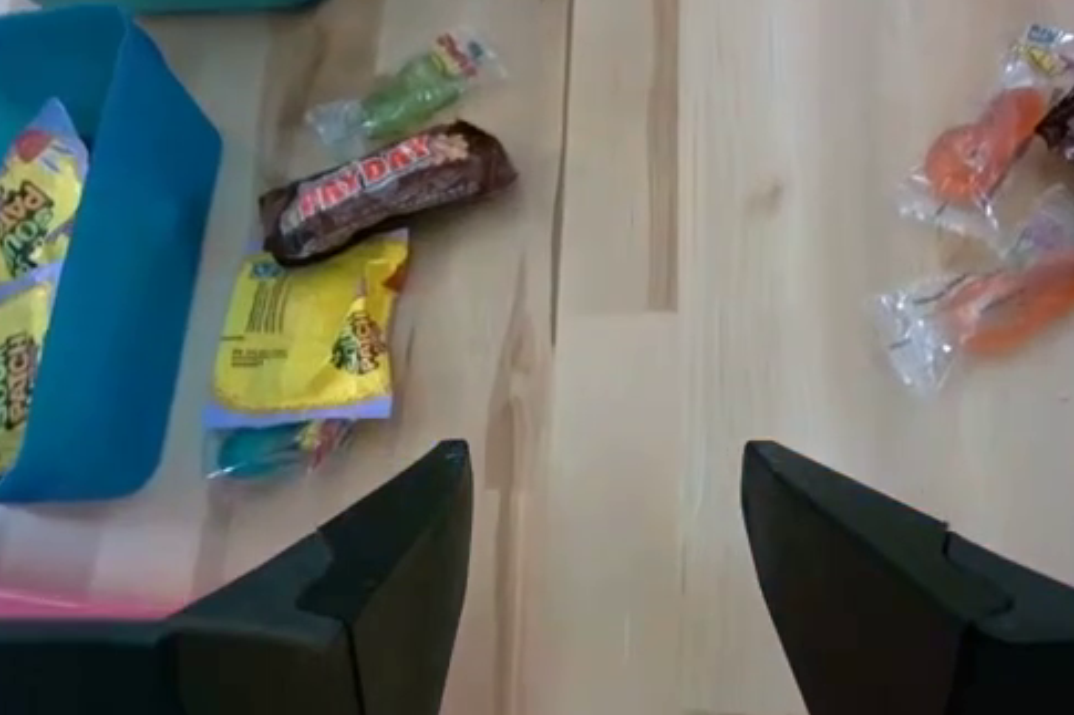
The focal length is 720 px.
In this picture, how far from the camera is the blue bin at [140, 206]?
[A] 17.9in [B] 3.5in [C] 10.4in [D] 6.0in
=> C
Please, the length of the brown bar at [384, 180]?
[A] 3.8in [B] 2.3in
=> A
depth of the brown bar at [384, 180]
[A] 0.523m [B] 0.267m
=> B
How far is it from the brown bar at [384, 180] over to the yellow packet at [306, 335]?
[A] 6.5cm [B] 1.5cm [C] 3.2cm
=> A
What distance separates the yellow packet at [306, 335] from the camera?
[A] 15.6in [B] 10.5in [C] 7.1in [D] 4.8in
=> B
